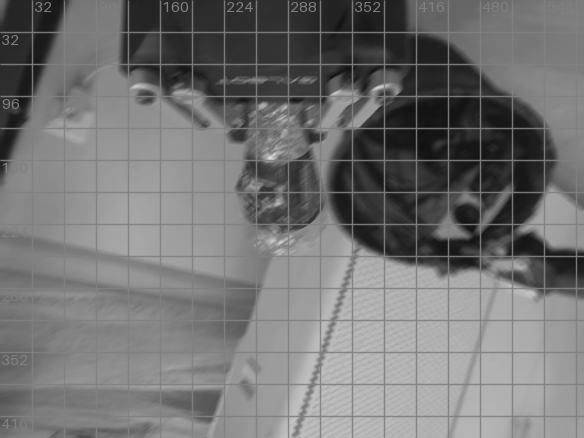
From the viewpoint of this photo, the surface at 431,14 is 68.5 cm away.
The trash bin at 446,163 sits 46.1 cm from the camera.
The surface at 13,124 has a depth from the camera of 71.4 cm.
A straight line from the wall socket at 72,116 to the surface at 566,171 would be 145.7 cm long.
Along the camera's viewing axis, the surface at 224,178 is 109.0 cm out.
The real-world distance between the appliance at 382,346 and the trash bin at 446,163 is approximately 47.0 cm.
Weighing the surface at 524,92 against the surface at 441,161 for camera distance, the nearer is the surface at 441,161.
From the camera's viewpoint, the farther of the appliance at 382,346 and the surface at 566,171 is the surface at 566,171.
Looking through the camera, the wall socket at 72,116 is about 83.7 cm away.
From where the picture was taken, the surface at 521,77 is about 78.2 cm away.
